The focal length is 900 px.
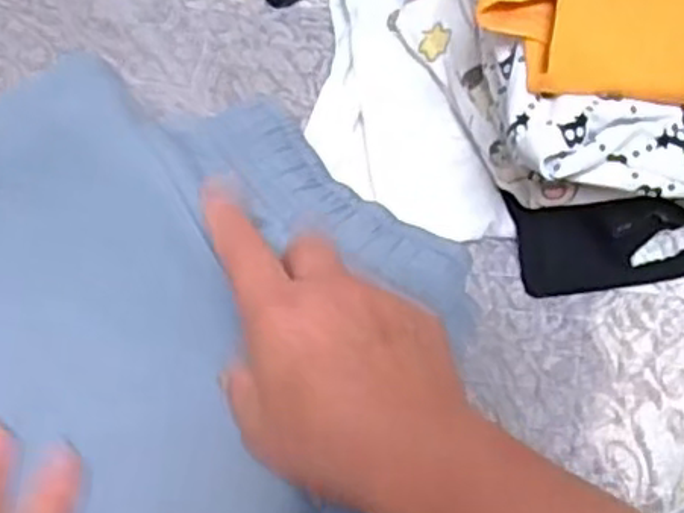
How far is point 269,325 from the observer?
356 millimetres

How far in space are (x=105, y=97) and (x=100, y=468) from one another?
18.1cm

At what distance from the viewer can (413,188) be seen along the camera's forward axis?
524mm

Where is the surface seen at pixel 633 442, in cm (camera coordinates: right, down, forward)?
(14.7, 9.4, 43.8)

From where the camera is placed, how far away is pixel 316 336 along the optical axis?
13.68 inches

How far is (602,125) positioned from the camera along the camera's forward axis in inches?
15.82

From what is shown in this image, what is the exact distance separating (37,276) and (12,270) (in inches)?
0.45

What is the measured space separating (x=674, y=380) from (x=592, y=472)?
6.7cm

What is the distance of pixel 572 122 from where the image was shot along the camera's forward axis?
1.296 ft

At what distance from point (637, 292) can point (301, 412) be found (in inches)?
8.95

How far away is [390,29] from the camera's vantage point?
1.845 feet

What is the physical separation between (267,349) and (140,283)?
4.63 inches

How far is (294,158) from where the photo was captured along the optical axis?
0.50m

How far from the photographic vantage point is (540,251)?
0.48m

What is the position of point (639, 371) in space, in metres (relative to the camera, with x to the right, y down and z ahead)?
(0.156, 0.060, 0.454)

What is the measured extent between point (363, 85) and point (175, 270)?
0.590ft

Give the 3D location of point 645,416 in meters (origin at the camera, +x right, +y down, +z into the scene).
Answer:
(0.155, 0.082, 0.443)

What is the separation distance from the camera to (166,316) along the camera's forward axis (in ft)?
1.46
